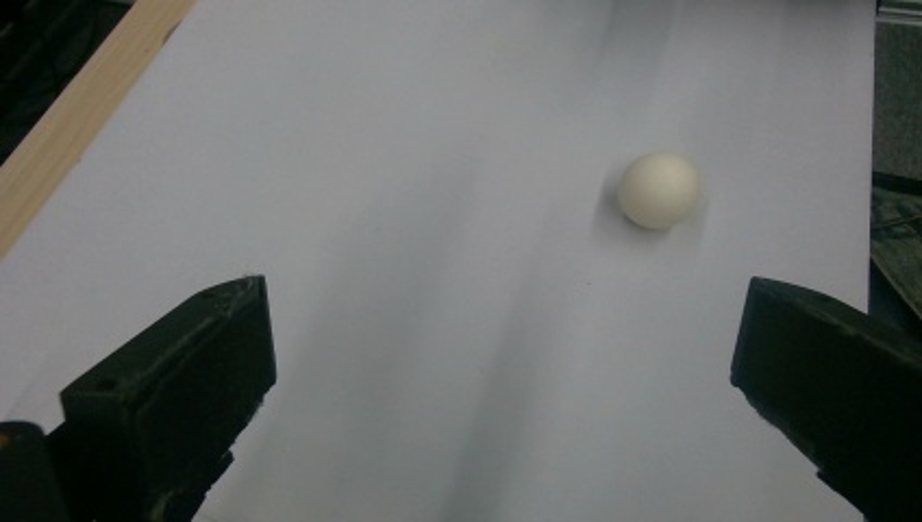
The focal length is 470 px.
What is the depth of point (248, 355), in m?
0.077
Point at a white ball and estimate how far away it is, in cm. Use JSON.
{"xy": [662, 183], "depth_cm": 23.3}
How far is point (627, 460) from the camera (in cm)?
22.1
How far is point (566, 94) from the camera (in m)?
0.313
